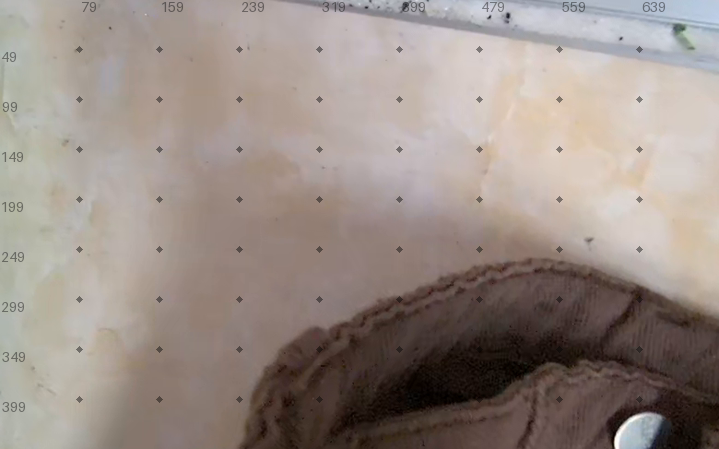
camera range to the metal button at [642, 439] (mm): 179
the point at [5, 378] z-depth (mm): 255
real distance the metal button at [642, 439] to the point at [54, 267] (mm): 221
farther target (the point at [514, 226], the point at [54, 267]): point at [54, 267]
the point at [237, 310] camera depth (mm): 226
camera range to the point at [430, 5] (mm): 233
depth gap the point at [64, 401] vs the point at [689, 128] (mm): 54
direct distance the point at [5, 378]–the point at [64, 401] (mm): 34
